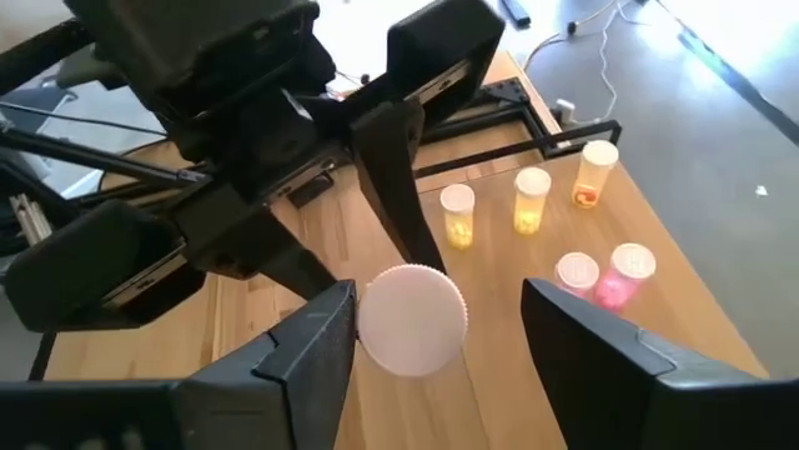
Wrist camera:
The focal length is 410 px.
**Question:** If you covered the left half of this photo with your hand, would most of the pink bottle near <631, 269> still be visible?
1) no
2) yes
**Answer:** 2

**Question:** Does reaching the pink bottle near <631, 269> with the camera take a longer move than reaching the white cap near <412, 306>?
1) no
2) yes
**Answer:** 2

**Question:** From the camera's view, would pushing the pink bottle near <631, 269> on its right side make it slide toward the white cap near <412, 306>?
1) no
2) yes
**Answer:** 2

